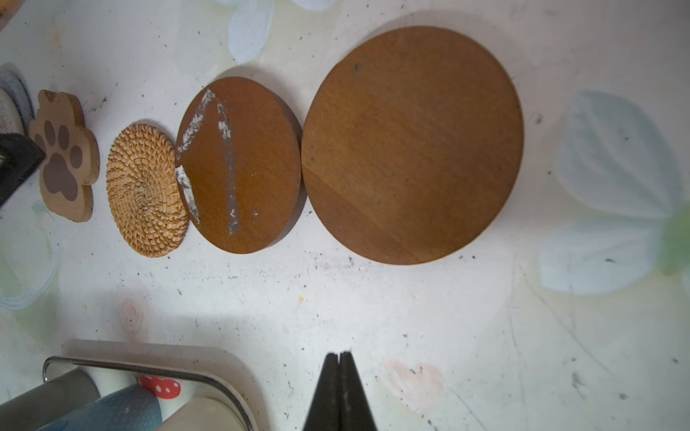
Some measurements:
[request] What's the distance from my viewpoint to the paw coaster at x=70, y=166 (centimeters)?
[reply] 25 cm, roughly.
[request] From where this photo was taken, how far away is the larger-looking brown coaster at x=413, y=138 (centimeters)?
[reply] It's about 12 cm away.
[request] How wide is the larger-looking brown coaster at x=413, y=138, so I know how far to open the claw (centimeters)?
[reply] Around 11 cm across.
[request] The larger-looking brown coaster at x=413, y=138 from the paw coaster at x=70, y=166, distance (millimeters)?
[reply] Around 335 mm, point to point.
